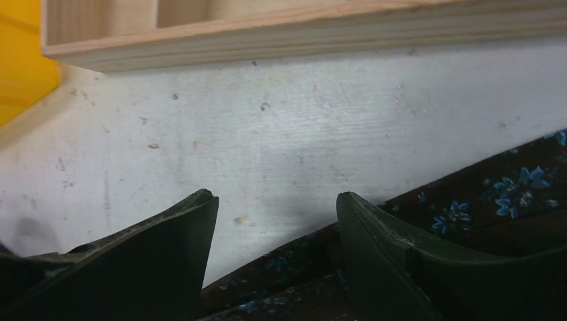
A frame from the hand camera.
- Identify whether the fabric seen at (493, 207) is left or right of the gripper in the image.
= right
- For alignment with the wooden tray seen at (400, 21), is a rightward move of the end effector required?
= Yes.
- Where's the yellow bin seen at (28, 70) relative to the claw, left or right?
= left
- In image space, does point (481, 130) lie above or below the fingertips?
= Above.
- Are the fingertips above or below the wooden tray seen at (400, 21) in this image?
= Below.
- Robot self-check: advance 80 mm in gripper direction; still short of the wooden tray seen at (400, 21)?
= No.
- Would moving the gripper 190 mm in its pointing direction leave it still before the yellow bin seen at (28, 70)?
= No.
